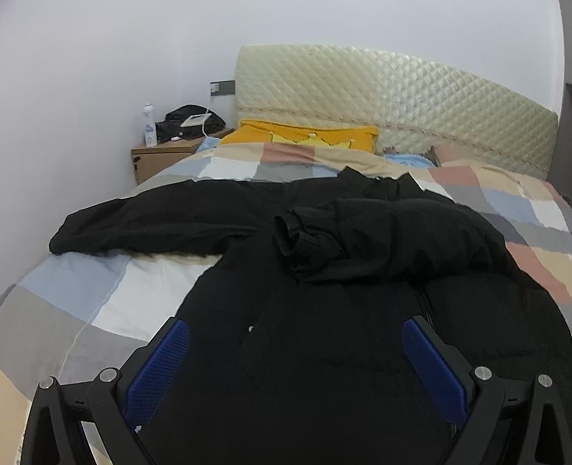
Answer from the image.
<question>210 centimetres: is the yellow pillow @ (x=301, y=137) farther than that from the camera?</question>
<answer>No.</answer>
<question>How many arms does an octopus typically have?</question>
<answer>An octopus typically has eight arms.</answer>
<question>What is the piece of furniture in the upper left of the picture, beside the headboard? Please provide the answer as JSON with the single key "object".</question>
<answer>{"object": "nightstand"}</answer>
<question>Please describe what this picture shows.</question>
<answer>The picture shows a black garment spread out on a bed with a patchwork-patterned cover, with a padded headboard and a small wooden nightstand behind it and parts of a gripper in the foreground.</answer>
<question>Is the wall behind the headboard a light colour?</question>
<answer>Yes, the wall behind the headboard is a light colour.</answer>
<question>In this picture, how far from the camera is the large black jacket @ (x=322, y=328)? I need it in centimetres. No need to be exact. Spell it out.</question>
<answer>Twenty-six centimetres.</answer>
